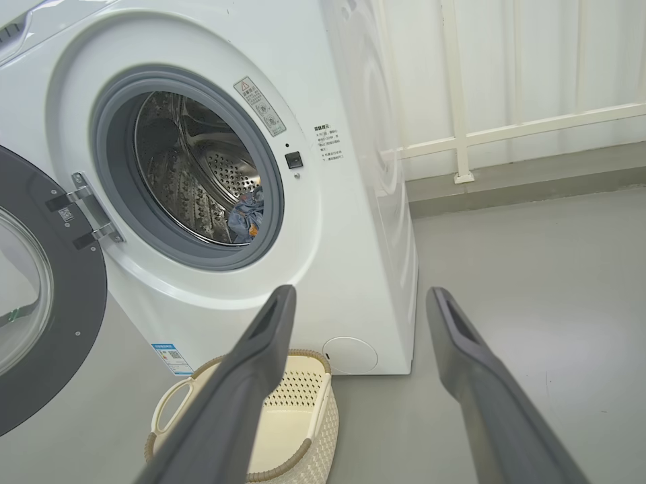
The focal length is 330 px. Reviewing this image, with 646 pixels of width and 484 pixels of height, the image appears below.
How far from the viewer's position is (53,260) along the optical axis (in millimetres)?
538

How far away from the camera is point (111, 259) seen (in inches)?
25.48

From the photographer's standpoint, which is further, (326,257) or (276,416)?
(276,416)

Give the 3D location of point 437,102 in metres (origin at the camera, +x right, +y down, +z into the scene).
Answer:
(0.400, -0.492, 1.124)

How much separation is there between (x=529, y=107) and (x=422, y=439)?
1119 millimetres

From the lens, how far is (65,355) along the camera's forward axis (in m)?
0.555

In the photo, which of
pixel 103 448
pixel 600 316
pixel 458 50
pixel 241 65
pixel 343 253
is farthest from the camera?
pixel 458 50

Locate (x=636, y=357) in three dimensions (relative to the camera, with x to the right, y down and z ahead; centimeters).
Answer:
(54.3, 20.1, 51.4)

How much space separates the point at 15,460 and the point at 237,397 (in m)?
1.065

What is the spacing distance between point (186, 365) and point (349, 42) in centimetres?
73.2

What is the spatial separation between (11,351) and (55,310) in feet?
0.247

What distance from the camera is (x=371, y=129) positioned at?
1.643 feet

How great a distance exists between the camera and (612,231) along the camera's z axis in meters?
0.830

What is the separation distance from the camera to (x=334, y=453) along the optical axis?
54.3cm

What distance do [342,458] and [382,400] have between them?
12.2cm

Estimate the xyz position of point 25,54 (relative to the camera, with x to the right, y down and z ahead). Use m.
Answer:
(-0.406, -0.257, 0.458)

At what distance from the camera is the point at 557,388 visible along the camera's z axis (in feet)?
1.699

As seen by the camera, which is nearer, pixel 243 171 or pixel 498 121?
pixel 243 171

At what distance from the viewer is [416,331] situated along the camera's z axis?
72.4 cm

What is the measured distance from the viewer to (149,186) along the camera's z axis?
2.091 feet

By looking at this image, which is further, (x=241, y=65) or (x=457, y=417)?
(x=457, y=417)

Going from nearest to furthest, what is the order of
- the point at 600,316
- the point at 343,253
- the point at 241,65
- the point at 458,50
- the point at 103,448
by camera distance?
1. the point at 241,65
2. the point at 343,253
3. the point at 600,316
4. the point at 103,448
5. the point at 458,50

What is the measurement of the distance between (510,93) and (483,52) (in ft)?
0.544
